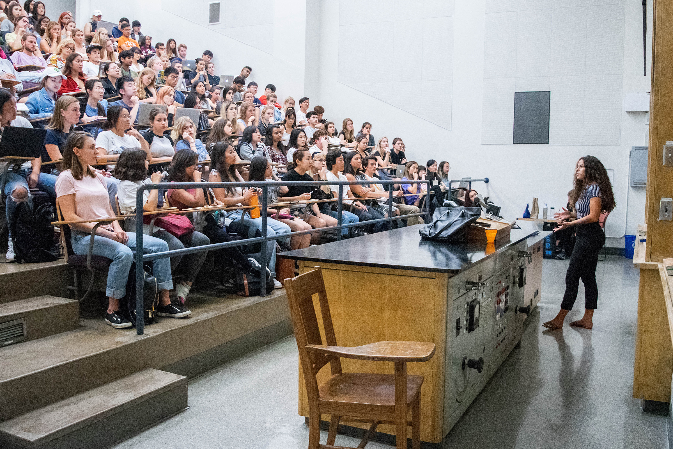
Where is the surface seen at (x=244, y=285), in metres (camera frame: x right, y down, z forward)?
(-0.70, 0.46, 4.55)

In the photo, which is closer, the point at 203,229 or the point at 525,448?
the point at 525,448

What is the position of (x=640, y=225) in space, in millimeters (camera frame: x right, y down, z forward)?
(2473, 11, 4842)

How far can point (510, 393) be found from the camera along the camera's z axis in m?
3.61

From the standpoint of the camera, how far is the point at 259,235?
4778 millimetres

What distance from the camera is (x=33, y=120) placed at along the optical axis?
16.9ft

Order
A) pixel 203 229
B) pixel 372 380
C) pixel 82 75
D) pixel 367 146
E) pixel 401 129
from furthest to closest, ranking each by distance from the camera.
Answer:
pixel 401 129 → pixel 367 146 → pixel 82 75 → pixel 203 229 → pixel 372 380

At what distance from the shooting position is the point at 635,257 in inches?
128

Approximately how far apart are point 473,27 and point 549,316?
717 cm

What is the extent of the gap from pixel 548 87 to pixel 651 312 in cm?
815

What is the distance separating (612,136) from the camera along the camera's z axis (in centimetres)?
1021

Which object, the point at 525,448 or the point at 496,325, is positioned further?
the point at 496,325

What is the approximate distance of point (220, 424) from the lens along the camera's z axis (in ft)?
10.2

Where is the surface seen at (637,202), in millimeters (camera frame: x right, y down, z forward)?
(5073, -370, 10025)

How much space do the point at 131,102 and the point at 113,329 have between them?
433cm

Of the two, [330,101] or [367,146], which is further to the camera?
[330,101]

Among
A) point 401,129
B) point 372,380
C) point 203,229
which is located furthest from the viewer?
point 401,129

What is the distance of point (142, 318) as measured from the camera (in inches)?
134

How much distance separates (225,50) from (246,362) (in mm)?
10388

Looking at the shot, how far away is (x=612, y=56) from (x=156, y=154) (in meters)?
8.14

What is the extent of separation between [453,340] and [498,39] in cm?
925

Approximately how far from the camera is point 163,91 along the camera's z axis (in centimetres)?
703

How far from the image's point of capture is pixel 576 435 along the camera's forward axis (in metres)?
3.03
